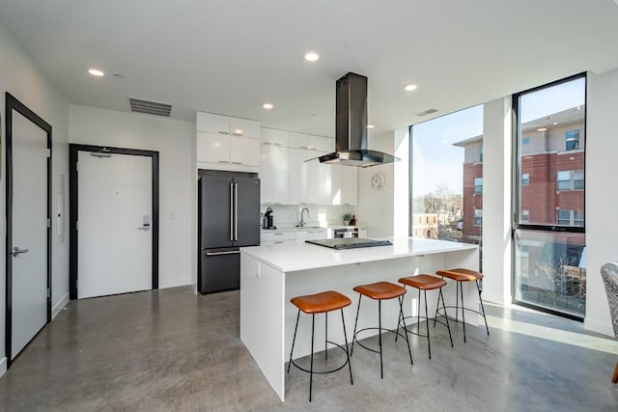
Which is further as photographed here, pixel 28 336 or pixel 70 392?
pixel 28 336

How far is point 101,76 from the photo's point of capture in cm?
313

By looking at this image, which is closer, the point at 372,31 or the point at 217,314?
the point at 372,31

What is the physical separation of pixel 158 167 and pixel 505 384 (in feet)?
15.9

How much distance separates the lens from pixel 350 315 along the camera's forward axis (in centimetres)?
275

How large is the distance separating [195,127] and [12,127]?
217cm

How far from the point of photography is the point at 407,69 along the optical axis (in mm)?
2973

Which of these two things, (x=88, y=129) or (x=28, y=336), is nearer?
(x=28, y=336)

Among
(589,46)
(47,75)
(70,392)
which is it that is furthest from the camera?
(47,75)

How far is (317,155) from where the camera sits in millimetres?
5738

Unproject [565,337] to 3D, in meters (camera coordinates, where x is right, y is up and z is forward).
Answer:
(2.53, -1.29, 2.86)

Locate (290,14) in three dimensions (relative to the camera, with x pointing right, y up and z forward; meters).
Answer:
(-0.14, 1.39, 2.12)

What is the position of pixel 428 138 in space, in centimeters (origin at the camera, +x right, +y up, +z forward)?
(209, 119, 510)

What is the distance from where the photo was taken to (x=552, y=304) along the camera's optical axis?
11.5ft

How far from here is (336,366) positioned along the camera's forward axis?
238 cm

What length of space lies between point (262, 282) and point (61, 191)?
3.16 metres

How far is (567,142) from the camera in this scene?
337cm

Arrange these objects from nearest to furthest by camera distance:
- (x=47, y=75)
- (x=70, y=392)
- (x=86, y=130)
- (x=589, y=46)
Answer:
(x=70, y=392) → (x=589, y=46) → (x=47, y=75) → (x=86, y=130)

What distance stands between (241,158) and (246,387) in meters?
3.34

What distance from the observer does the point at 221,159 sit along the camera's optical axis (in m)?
4.45

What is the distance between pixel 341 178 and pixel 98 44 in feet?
14.4

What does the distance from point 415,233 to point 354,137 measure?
3.11m

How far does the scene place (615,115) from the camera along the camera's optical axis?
2865 millimetres
